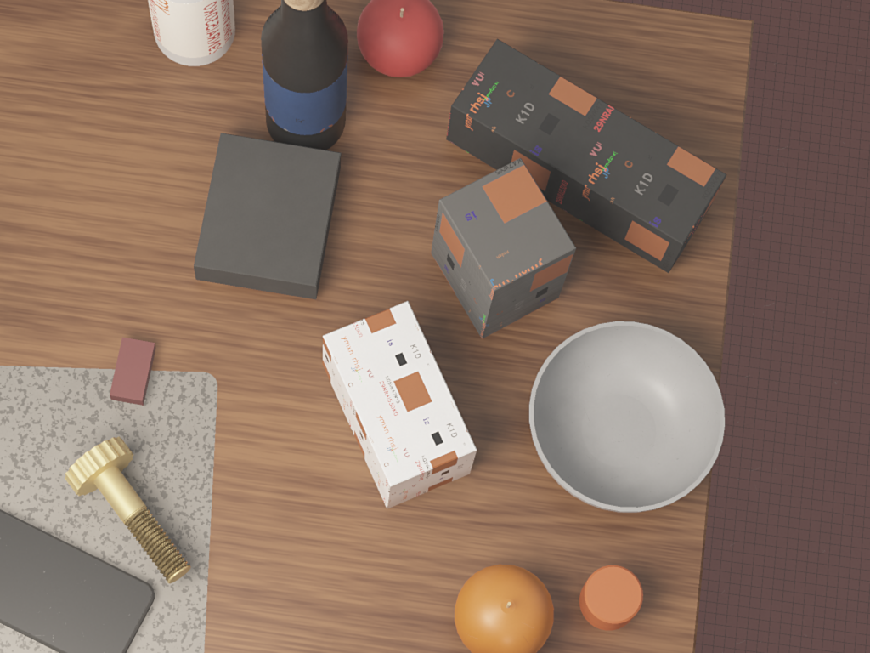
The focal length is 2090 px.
Input: How far off is the box seen at (398, 405) from whoever took this picture? Round it.
Output: approximately 1.4 meters
Input: what depth is the bowl seen at (626, 417) at
Round it.
Output: approximately 1.5 meters
Input: Of pixel (734, 283) and pixel (567, 428), which has the smaller depth?
Output: pixel (567, 428)
Input: I want to know how far the block seen at (132, 371) is from the camera. Round it.
Output: approximately 1.5 meters
Input: Measure the straight-line distance from the box seen at (398, 405) to the block seen at (132, 371). Round it.
Output: approximately 0.2 meters
Input: Distance between pixel (295, 57) and pixel (494, 310) please
Round it.
Output: approximately 0.2 meters
Input: From the viewpoint of this shot, is pixel (8, 451) under 0.9 meters away?
Output: no
Input: How far is it from the bowl seen at (626, 417) over to pixel (8, 451)? Round it.
Output: approximately 0.4 meters
